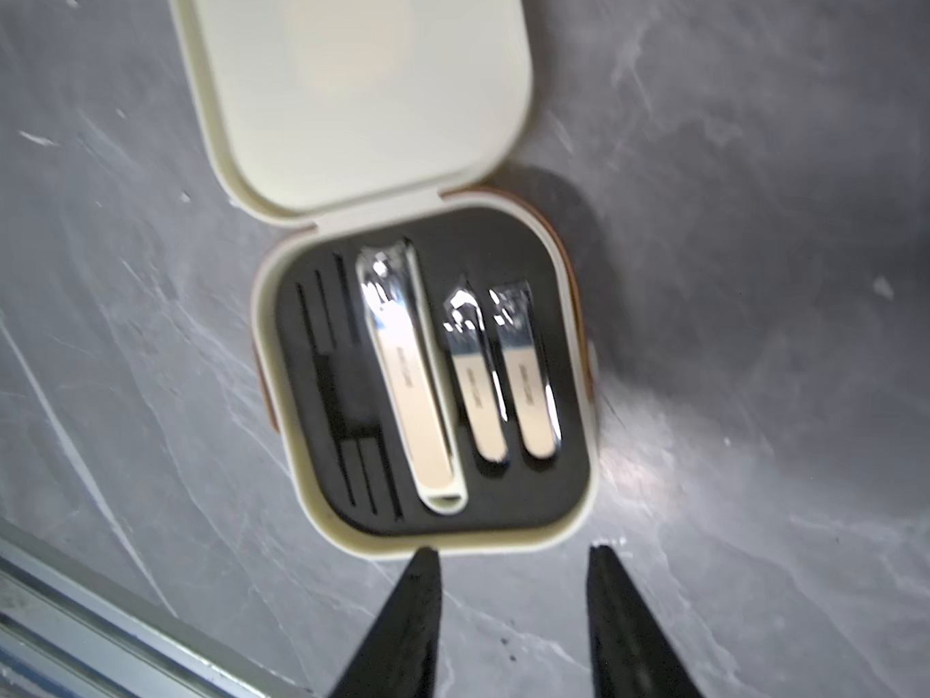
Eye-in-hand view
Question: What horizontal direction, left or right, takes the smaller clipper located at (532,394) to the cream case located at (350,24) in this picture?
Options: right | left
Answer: left

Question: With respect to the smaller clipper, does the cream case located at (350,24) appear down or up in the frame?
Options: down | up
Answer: up

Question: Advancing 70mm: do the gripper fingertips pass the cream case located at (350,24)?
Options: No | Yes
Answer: No

